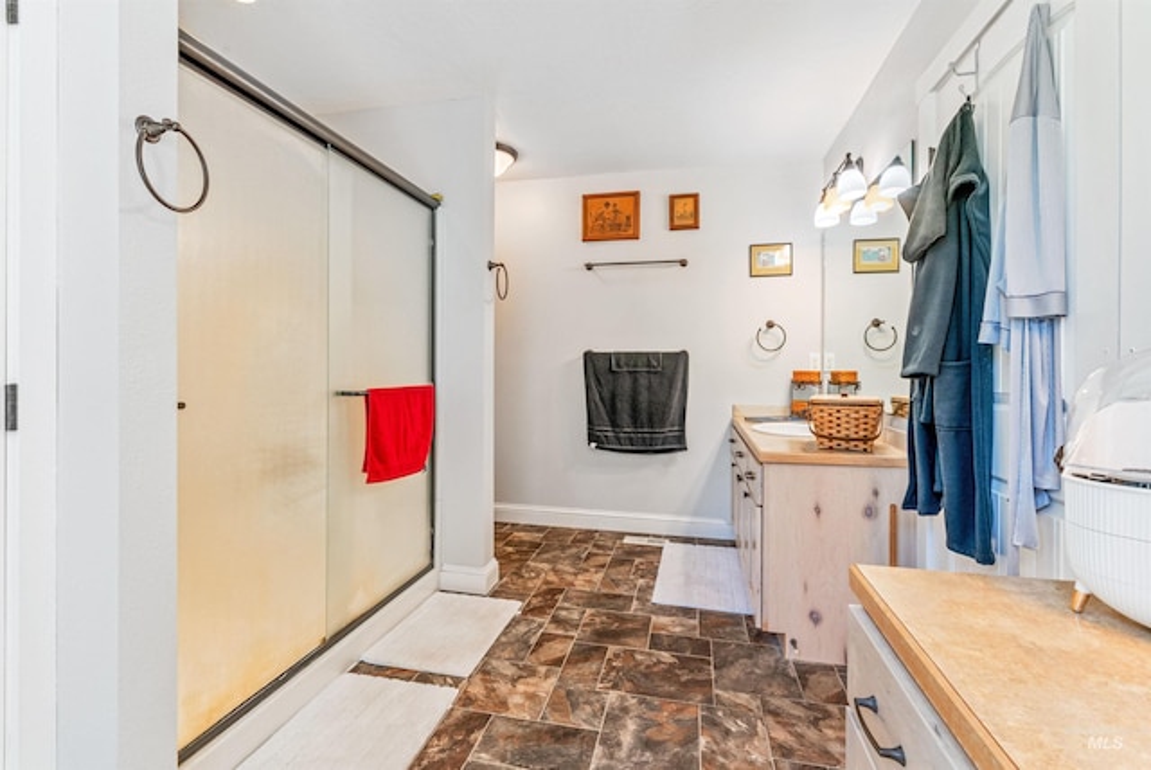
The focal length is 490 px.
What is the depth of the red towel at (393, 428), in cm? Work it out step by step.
Endpoints: (398, 386), (398, 479)
True size ≈ 37.2 cm
Size in the image = 479 − 386 = 93 px
Depth = focal length × true size ÷ size in the image = 490 × 37.2 ÷ 93 = 196.0 cm
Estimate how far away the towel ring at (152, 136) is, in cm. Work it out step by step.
Endpoints: (172, 119), (172, 212)
True size ≈ 16.8 cm
Size in the image = 212 − 119 = 93 px
Depth = focal length × true size ÷ size in the image = 490 × 16.8 ÷ 93 = 88.5 cm
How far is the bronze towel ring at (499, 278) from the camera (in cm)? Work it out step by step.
Endpoints: (492, 260), (504, 300)
True size ≈ 29.6 cm
Size in the image = √((504 − 492)² + (300 − 260)²) = 42 px
Depth = focal length × true size ÷ size in the image = 490 × 29.6 ÷ 42 = 345.3 cm
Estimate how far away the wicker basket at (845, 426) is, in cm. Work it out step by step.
Endpoints: (807, 419), (883, 419)
True size ≈ 28.1 cm
Size in the image = 883 − 807 = 76 px
Depth = focal length × true size ÷ size in the image = 490 × 28.1 ÷ 76 = 181.2 cm
